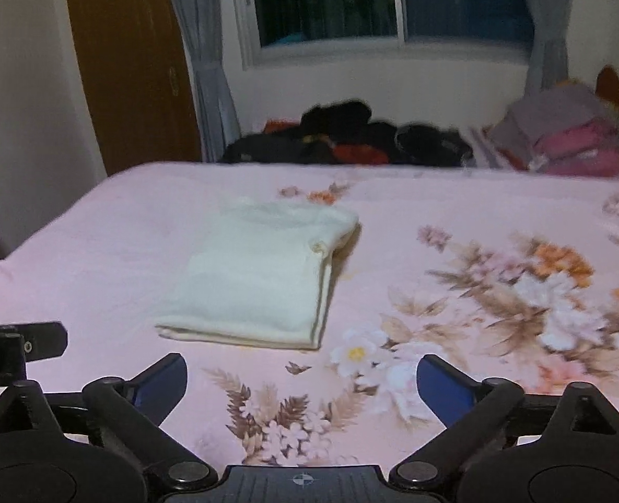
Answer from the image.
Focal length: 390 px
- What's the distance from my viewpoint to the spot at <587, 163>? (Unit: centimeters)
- 123.7 centimeters
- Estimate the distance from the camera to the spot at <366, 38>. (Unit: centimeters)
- 189.9 centimeters
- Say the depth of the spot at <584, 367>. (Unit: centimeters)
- 32.1 centimeters
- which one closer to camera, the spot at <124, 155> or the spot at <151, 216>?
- the spot at <151, 216>
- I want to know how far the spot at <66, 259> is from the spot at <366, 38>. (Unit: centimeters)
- 191.2 centimeters
